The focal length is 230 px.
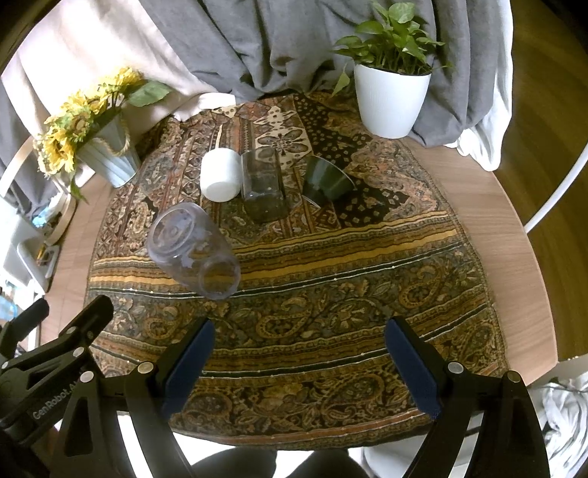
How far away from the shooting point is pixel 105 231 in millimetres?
381

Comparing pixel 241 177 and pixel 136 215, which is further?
pixel 136 215

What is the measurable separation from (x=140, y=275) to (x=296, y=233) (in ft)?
0.845

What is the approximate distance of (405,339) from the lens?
0.275ft

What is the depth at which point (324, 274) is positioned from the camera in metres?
0.280

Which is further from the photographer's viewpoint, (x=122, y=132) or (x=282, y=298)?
(x=122, y=132)

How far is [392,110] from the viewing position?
34.5cm

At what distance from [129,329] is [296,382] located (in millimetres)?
256

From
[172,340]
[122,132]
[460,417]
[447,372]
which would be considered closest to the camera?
[460,417]

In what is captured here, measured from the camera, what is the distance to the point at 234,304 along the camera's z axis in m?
0.273

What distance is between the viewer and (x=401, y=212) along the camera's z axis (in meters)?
0.313

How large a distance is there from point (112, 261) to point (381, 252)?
453mm

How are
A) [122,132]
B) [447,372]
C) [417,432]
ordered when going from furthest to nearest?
[122,132]
[417,432]
[447,372]

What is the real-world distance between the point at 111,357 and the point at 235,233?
0.287 m

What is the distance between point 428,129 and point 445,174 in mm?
103

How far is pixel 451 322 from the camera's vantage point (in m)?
0.223

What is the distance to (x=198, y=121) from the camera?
0.532 metres

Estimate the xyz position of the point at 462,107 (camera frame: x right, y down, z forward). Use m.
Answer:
(0.293, -0.238, 0.283)

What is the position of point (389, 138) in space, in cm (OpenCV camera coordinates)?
(18.6, -20.2, 40.6)

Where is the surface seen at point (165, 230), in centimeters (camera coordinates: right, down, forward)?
(-11.6, -0.9, 18.9)

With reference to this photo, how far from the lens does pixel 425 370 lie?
0.065 m

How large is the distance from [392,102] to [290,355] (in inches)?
16.29

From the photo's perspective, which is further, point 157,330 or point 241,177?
point 241,177
